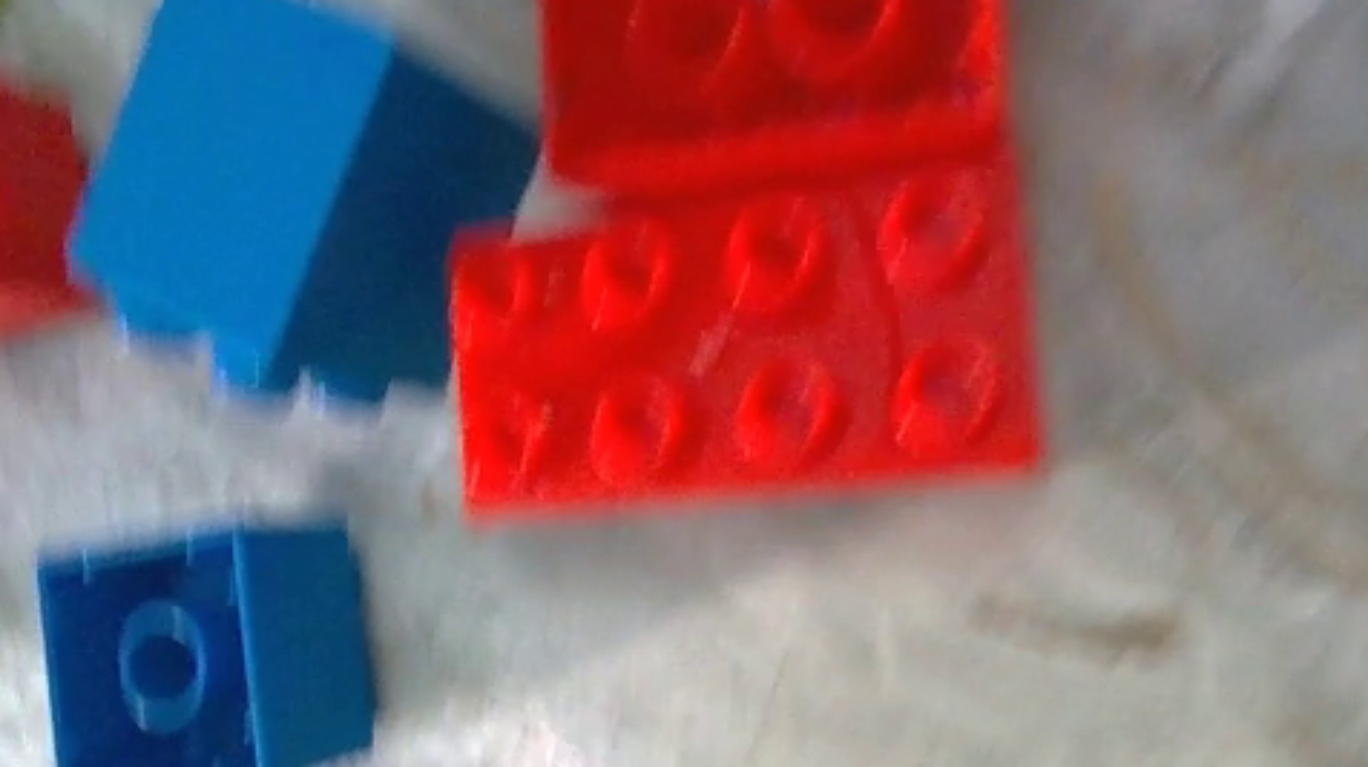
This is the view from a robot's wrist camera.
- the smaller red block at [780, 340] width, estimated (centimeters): 3.0
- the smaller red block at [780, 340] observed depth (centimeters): 11.3
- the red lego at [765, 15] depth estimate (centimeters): 11.4
